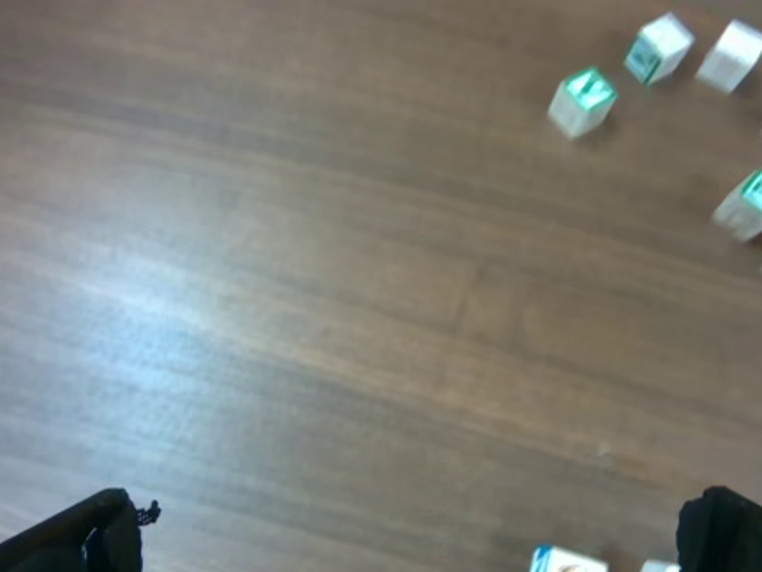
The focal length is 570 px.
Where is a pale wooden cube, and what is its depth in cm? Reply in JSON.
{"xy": [732, 55], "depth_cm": 41.4}
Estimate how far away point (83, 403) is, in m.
0.325
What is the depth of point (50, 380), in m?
0.328
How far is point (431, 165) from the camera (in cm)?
39.8
